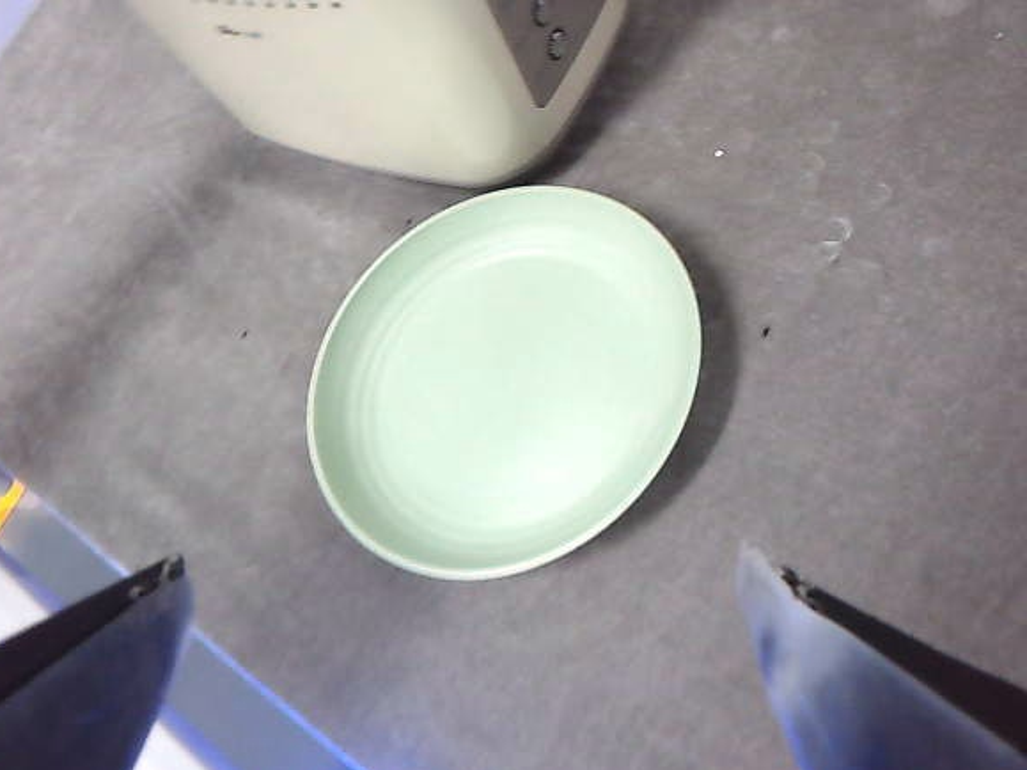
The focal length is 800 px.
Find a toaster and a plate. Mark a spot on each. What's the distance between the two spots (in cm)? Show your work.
Toaster: at (389, 89), depth: about 36.9 cm
Plate: at (502, 384), depth: about 39.0 cm
Offset across the image: about 14.5 cm
Depth offset = 39.0 - 36.9 = 2.1 cm
Distance = sqrt(offset across the image^2 + depth offset^2) = sqrt(14.5^2 + 2.1^2) = 14.7 cm
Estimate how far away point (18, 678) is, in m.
0.09
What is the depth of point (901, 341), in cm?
32.1
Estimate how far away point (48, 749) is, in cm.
9.0
